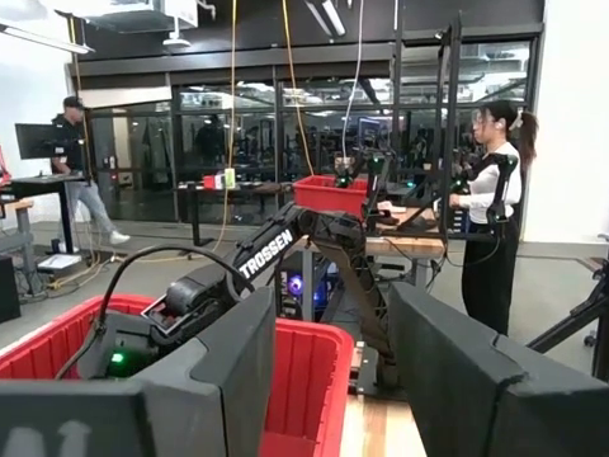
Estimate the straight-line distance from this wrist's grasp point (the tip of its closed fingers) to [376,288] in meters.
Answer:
0.601

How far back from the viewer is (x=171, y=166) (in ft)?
19.090

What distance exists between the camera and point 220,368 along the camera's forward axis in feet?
0.203

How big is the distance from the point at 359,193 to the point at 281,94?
3600 millimetres

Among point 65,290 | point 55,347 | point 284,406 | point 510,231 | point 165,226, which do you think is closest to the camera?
point 55,347

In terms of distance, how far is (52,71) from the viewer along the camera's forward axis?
5.190 metres

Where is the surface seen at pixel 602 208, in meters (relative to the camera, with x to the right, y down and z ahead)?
(3.431, -0.226, 4.745)

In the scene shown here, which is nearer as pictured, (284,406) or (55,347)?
(55,347)

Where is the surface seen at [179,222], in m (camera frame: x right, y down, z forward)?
(-1.853, -0.084, 6.054)

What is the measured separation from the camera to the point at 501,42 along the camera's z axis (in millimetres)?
5047

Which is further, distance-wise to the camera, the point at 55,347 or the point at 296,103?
the point at 296,103

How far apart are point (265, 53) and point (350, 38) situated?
1.149 m

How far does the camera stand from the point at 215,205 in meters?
5.653

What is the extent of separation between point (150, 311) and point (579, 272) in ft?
16.809

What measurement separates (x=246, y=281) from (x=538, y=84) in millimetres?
5439

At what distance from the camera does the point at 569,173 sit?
15.789 ft

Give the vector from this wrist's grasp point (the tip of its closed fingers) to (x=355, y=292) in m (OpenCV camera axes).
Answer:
(0.078, 0.089, 0.589)

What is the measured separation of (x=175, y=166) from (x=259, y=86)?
1.621 metres

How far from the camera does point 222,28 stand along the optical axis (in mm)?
5474

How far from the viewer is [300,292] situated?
2.870 meters

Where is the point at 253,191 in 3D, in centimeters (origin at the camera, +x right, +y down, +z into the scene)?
(-63.9, -46.2, 509.5)

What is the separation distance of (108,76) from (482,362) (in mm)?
6542

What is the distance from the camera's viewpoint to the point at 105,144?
5.788 metres

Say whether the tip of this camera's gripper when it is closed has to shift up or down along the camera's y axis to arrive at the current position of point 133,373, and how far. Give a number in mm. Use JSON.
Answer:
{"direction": "down", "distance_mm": 138}

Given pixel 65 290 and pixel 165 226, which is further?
pixel 165 226

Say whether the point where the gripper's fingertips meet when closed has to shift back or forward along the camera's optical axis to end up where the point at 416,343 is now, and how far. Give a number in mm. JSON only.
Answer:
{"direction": "back", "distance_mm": 24}

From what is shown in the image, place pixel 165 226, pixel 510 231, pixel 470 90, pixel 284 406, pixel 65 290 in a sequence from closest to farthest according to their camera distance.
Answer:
1. pixel 284 406
2. pixel 510 231
3. pixel 65 290
4. pixel 470 90
5. pixel 165 226
